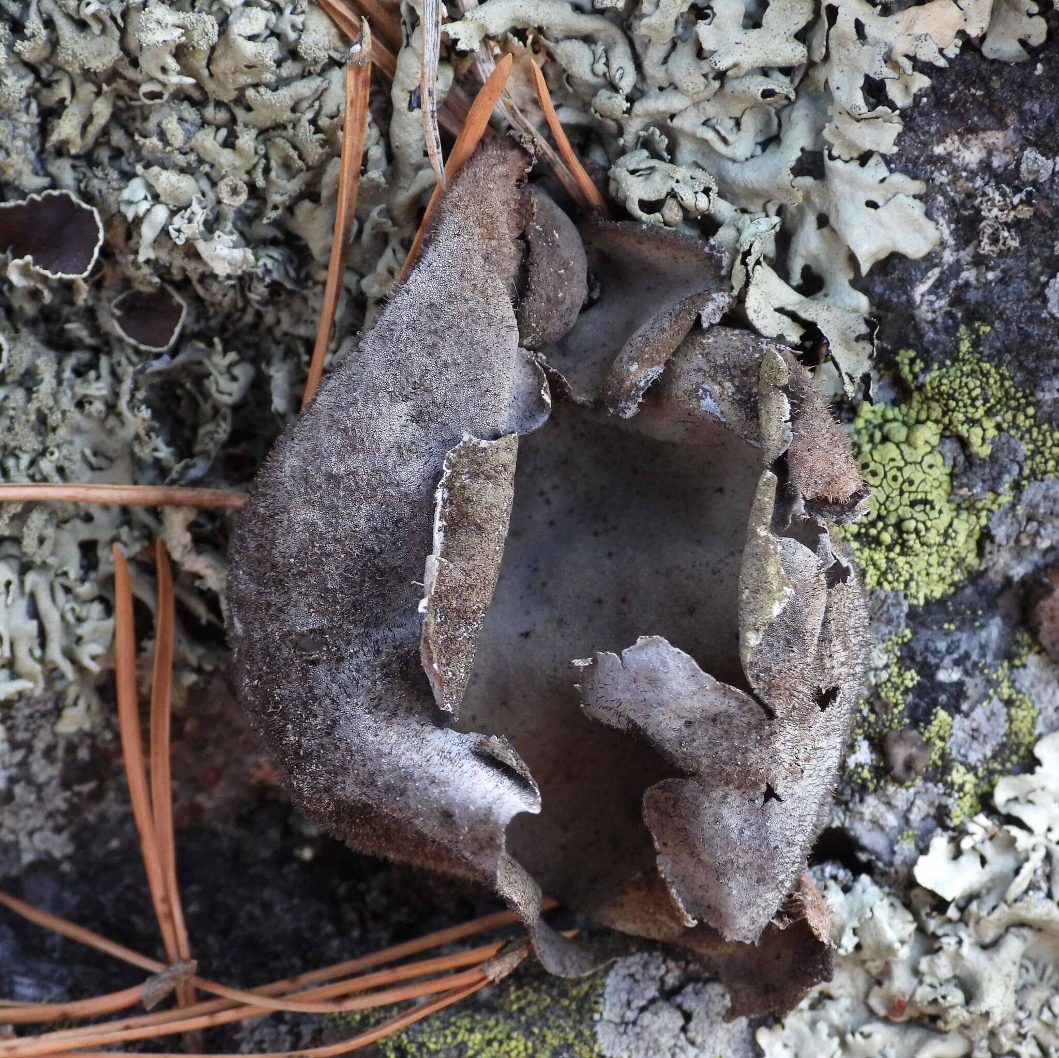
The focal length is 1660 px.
**What's the real length of the pine needle at (x=135, y=750), longest dimension? Use cm.**
About 3.7 centimeters.

**distance from camera to the pine needle at (x=135, y=750)? Use cm.**
About 14.4 centimeters.

